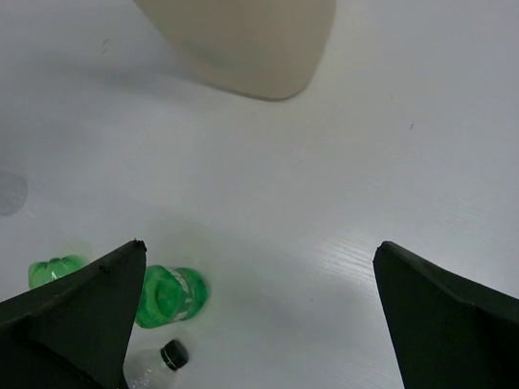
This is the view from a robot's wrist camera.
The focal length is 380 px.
- How far should the hand move laterally to line up with the green bottle located at <175, 292>? Report lengths in m. Roughly is fine. Format: JSON Positive means right.
- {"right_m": -0.09}
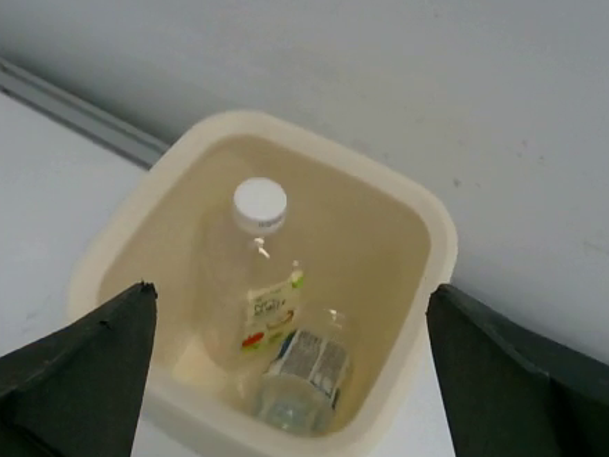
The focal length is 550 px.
- How far should the hand move laterally to line up with the bin located at <377, 237>? Report lengths in m. Roughly is fine. Format: JSON Count right as positive.
- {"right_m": 0.06}
